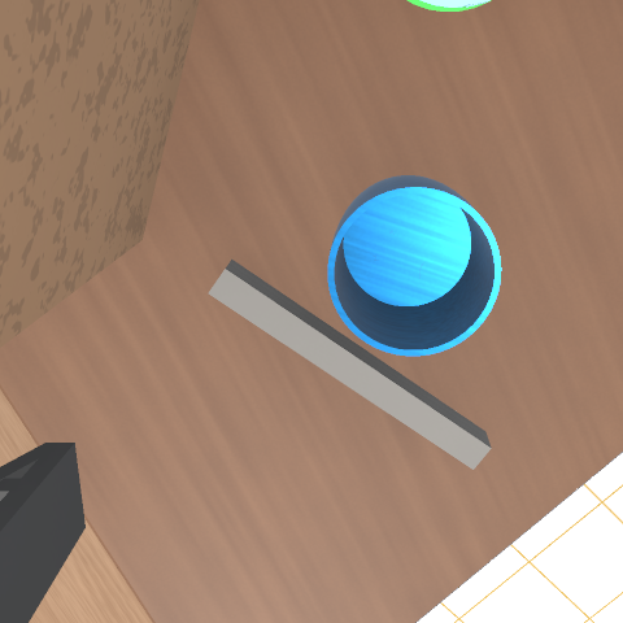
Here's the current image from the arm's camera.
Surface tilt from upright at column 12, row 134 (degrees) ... 0°
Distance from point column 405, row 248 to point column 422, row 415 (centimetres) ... 5 cm
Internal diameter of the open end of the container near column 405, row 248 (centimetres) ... 4 cm
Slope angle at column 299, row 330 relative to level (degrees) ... 1°
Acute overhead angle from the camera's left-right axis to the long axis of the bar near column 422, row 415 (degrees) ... 35°
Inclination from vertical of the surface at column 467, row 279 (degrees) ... 5°
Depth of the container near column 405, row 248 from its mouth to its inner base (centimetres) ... 3 cm
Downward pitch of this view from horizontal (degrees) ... 73°
